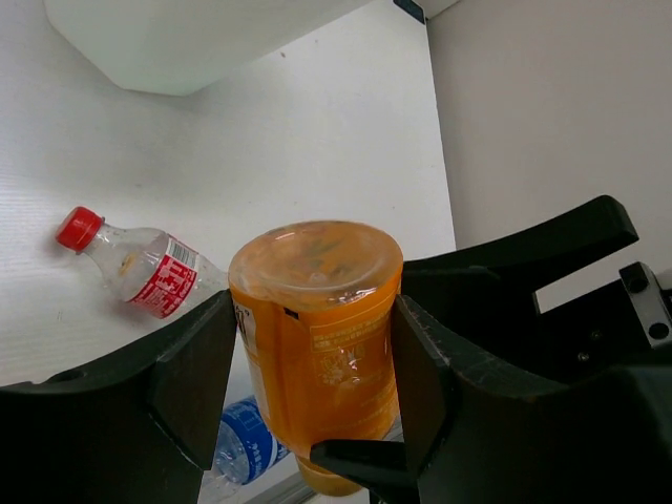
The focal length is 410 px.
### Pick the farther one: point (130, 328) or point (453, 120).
Point (453, 120) lies farther out.

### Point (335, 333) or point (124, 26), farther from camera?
Point (124, 26) is further away.

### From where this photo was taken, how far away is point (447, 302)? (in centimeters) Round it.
It's roughly 21 cm from the lens.

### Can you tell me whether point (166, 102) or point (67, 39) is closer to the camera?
The closer one is point (67, 39).

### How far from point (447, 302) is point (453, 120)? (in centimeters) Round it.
Just about 71 cm.

